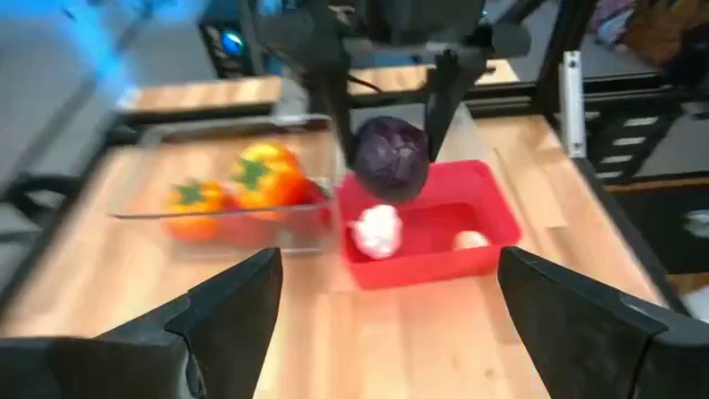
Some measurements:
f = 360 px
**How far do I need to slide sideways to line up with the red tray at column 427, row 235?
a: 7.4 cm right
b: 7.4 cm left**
a

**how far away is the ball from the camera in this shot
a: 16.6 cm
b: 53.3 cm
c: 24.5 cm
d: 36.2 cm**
c

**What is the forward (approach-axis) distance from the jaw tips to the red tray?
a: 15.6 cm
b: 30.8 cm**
b

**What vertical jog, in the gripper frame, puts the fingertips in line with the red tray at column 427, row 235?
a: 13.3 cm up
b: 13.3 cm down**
b

